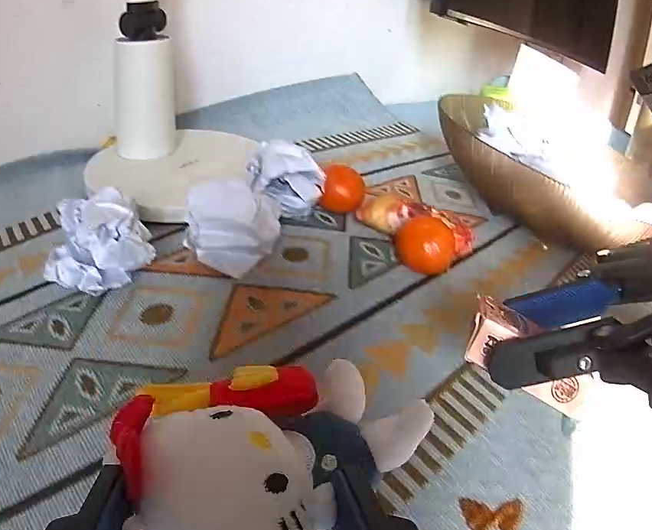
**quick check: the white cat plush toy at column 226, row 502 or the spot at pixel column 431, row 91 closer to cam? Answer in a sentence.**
The white cat plush toy at column 226, row 502 is in front.

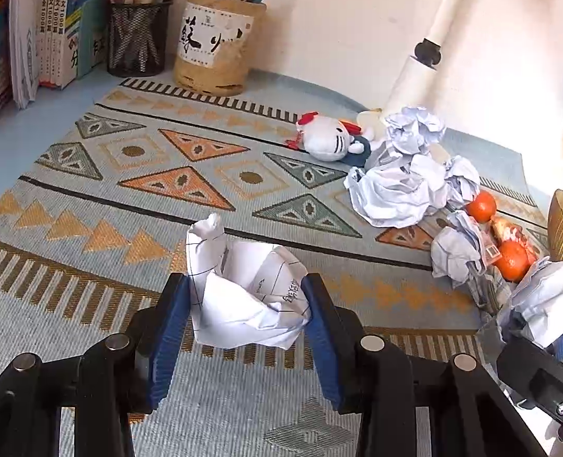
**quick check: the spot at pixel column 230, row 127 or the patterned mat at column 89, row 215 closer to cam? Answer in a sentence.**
The patterned mat at column 89, row 215 is in front.

